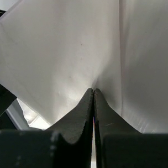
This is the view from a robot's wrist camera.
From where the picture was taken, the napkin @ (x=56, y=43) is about 15.0 cm away.
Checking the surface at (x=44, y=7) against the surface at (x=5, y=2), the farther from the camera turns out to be the surface at (x=5, y=2).
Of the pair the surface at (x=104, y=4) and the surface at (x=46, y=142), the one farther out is the surface at (x=104, y=4).
